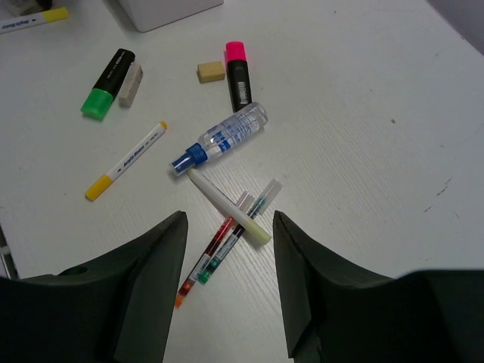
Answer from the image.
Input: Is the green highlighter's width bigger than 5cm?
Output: No
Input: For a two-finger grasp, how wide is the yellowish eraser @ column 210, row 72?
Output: Approx. 2.4cm
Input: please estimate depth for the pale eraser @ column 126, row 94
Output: Approx. 35.5cm
